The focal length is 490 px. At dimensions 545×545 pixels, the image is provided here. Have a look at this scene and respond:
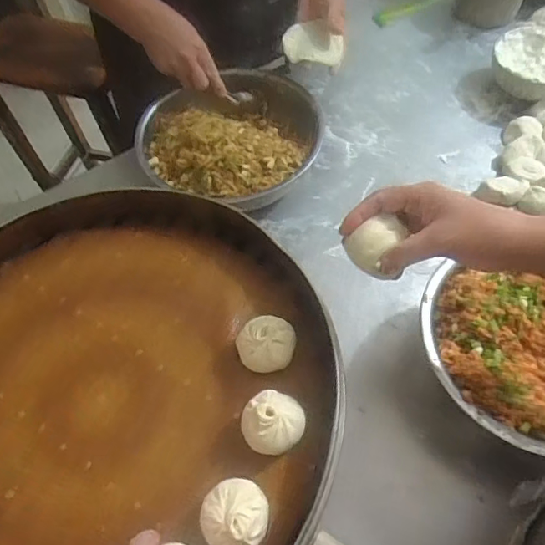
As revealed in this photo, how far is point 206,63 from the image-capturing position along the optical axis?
70.5 cm

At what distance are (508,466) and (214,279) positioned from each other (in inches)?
14.76

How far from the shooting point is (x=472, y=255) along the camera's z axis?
395 mm

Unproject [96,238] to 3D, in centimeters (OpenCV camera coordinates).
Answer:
(-22.0, -4.2, 61.7)

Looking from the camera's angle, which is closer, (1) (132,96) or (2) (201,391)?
(2) (201,391)

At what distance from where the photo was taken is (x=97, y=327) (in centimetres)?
55.6

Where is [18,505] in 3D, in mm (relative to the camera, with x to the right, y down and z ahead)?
(-241, 221, 467)

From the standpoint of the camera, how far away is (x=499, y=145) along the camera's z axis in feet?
2.471

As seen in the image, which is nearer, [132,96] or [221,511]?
[221,511]

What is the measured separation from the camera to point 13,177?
1713mm

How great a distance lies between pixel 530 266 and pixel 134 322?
15.86 inches

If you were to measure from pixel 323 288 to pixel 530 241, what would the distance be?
30.1 centimetres

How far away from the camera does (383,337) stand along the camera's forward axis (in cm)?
60.8

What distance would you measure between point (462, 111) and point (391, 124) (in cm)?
11.9

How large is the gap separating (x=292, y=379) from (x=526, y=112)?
22.87 inches

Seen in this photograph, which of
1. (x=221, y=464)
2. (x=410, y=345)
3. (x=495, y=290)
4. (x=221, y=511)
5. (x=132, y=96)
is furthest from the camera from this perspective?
(x=132, y=96)

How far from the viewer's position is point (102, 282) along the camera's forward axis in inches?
23.07

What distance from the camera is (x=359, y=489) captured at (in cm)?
51.3

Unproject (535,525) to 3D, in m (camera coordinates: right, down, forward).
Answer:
(0.201, 0.194, 0.377)

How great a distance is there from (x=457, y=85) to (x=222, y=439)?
2.270 feet

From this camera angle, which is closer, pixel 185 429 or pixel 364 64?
pixel 185 429

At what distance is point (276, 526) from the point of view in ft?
1.458

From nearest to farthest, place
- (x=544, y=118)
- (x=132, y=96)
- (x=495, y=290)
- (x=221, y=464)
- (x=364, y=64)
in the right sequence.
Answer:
(x=221, y=464), (x=495, y=290), (x=544, y=118), (x=364, y=64), (x=132, y=96)
